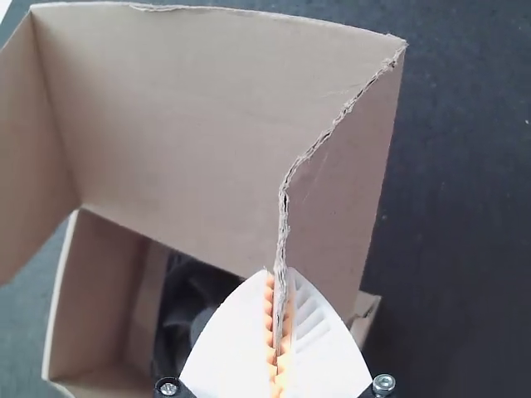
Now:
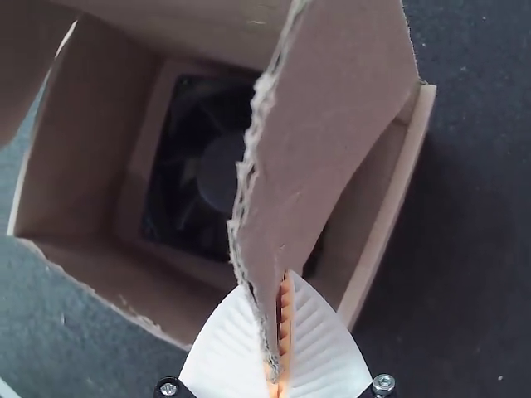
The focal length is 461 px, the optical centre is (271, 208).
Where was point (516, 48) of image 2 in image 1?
[472, 209]
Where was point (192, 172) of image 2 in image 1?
[186, 332]
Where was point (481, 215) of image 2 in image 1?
[427, 361]
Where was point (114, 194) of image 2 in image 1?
[122, 335]
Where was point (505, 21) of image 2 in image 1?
[465, 182]
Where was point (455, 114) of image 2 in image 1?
[409, 280]
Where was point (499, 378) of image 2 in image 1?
out of view
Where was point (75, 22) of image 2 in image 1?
[75, 209]
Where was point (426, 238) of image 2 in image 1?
hidden
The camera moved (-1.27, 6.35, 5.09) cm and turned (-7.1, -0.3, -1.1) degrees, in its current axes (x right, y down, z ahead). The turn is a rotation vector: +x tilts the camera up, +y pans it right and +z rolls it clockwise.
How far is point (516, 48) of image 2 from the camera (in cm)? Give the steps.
In image 1: (472, 209)
Lens distortion: too large to triangulate
Estimated depth: about 21.1 cm
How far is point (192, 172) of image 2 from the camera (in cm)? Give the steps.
In image 1: (186, 332)
Lens distortion: too large to triangulate
Estimated depth: about 24.1 cm
